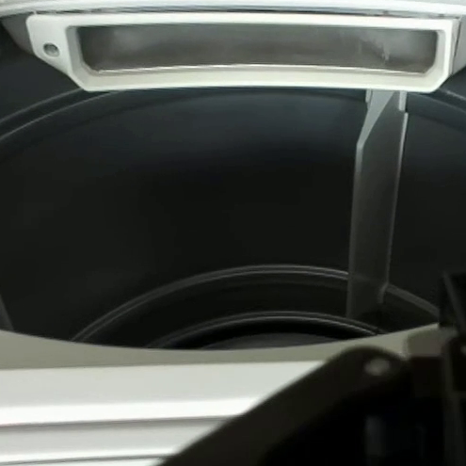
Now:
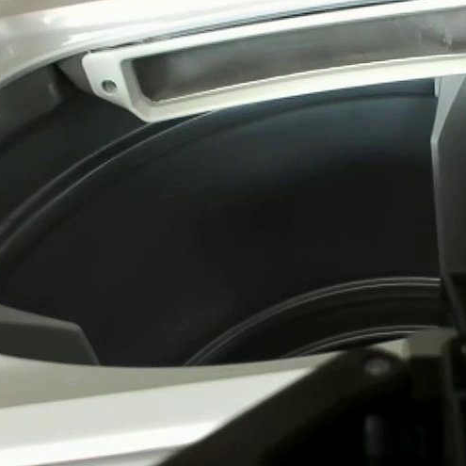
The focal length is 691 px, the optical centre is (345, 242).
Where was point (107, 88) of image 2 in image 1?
[49, 51]
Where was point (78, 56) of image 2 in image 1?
[23, 15]
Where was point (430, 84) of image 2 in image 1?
[363, 93]
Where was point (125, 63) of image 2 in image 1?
[70, 30]
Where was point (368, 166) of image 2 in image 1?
[293, 158]
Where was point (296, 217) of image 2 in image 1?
[216, 198]
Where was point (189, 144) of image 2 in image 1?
[121, 114]
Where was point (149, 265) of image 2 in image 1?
[64, 227]
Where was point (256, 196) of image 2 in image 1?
[180, 172]
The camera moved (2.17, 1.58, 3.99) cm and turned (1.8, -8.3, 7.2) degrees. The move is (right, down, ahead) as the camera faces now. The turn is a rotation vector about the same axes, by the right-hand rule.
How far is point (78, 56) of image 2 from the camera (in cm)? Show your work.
Match in image 1: (23, 15)
Lens distortion: small
Without the rotation = (23, 15) rotated by (-1.8, 8.3, -7.2) degrees = (117, 84)
Shift in x = 117 - 78 = 39 px
Pixels from centre = 117 - 345 = -228 px
Depth = (focal length * move right - pixels from centre * move ahead) / shift = (691 * 2.17 - (-228) * 3.99) / 39 = (1499.47 - (-909.72)) / 39 = 2409.19 / 39 = 61.8 cm
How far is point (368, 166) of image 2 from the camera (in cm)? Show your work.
Match in image 1: (293, 158)
Lens distortion: small
Without the rotation = (293, 158) rotated by (-1.8, 8.3, -7.2) degrees = (384, 181)
Shift in x = 384 - 368 = 16 px
Pixels from centre = 384 - 345 = 39 px
Depth = (focal length * move right - pixels from centre * move ahead) / shift = (691 * 2.17 - 39 * 3.99) / 16 = (1499.47 - 155.61) / 16 = 1343.86 / 16 = 84.0 cm
